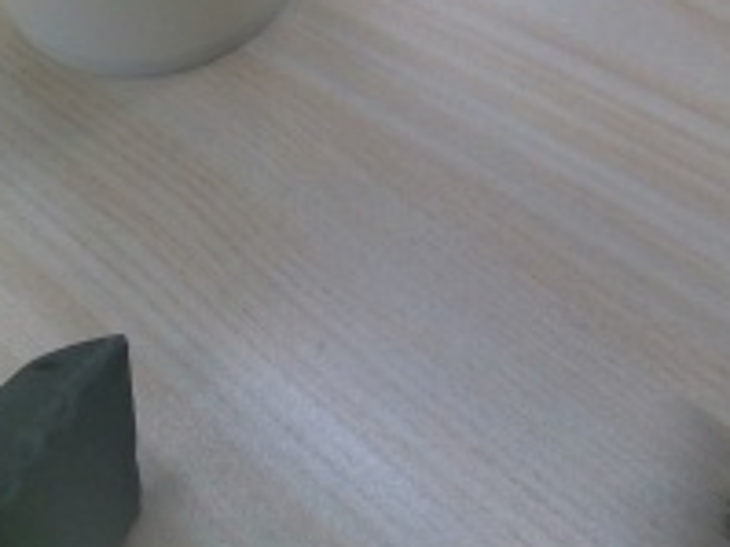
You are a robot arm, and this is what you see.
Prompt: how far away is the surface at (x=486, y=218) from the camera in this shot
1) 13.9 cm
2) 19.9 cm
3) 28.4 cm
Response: 1

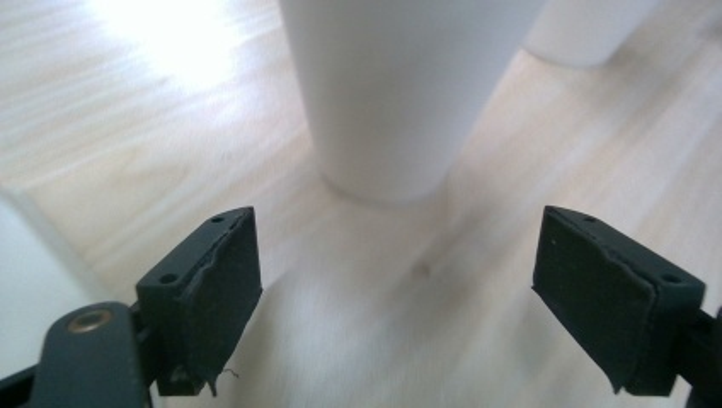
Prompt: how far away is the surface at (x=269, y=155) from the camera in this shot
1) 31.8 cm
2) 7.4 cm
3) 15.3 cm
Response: 3

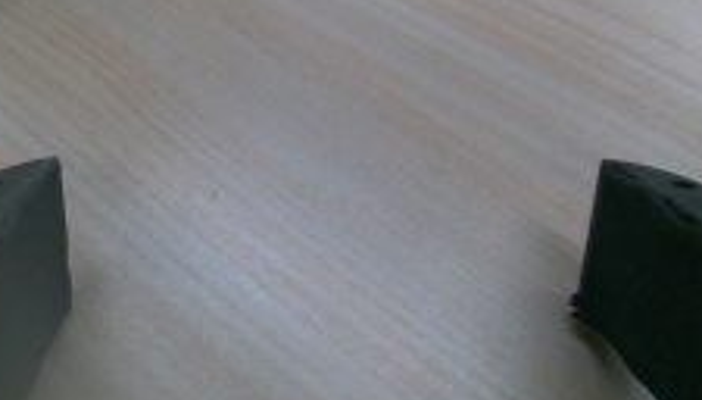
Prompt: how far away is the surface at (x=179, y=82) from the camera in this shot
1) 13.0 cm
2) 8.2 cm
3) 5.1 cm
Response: 1

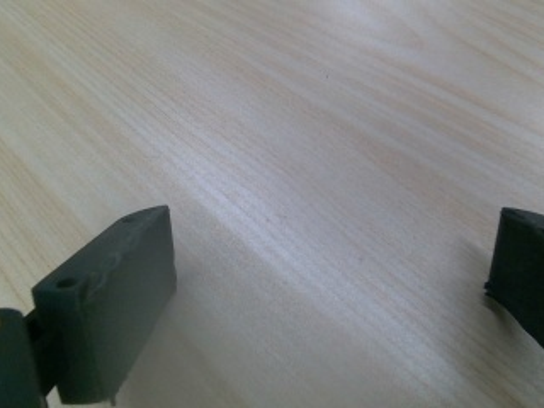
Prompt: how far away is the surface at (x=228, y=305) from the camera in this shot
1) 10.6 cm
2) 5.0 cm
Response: 1

